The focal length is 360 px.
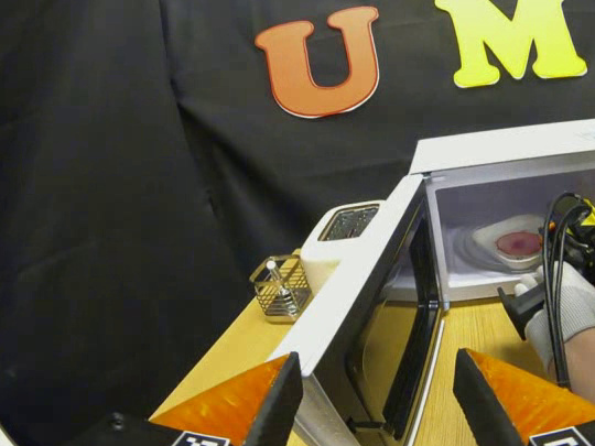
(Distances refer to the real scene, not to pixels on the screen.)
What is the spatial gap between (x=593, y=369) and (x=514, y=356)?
21.2 cm

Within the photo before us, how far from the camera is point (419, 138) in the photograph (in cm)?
75.7

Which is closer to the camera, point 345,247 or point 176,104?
point 345,247

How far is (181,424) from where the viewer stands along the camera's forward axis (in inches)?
3.68

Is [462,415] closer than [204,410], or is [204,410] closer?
[204,410]

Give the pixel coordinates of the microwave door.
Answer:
(371, 335)

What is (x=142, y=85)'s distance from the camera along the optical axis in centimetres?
74.7

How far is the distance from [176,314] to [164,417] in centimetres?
81.6

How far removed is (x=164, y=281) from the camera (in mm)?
824

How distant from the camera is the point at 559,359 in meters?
0.185

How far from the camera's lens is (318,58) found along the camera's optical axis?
74.8 centimetres

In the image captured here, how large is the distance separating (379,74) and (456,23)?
0.238m

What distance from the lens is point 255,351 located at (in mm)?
526

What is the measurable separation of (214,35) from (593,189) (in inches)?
36.06

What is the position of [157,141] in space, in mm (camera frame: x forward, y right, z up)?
(794, -352, 214)

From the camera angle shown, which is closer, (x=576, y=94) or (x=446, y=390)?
(x=446, y=390)

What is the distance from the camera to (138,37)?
2.339 feet

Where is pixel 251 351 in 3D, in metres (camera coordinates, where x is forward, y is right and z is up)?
(0.529, -0.082, -0.231)
